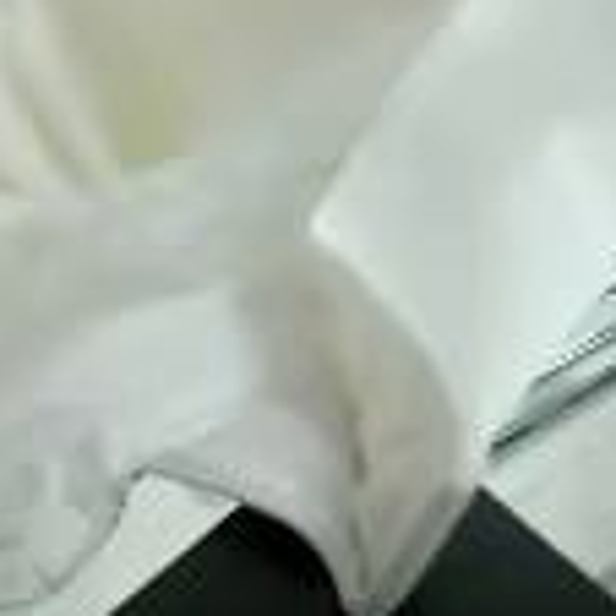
camera-to-point (x=564, y=395) distance (centimetres): 61.0
point (x=596, y=526) depth (centimetres): 60.9
point (x=607, y=471) depth (from camera) (centimetres): 61.4
